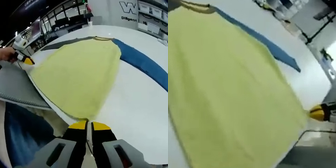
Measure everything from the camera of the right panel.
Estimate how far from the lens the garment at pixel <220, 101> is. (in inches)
8.4
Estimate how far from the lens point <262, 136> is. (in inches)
9.2
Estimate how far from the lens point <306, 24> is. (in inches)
189.0
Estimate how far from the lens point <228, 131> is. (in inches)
7.5
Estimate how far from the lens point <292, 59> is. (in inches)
26.6
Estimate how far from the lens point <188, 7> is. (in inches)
12.8
